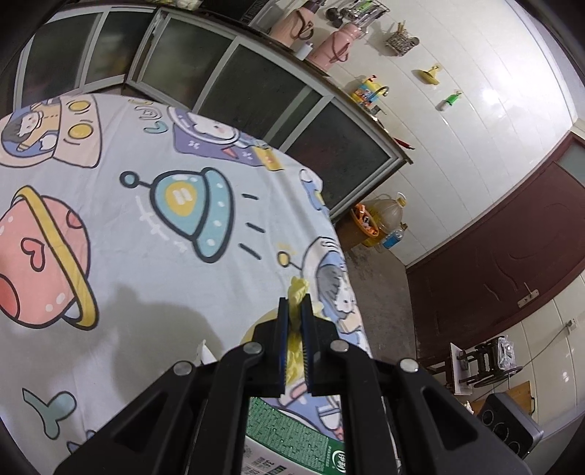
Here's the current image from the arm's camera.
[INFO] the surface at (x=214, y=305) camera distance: 0.23 m
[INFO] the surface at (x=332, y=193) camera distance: 1.26 m
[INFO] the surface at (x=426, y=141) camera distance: 1.35 m
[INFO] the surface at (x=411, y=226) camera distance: 1.86 m
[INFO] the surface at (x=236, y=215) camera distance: 0.32 m
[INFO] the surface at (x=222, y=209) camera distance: 0.31 m
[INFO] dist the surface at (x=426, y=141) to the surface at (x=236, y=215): 1.70 m
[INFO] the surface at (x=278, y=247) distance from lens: 0.34 m
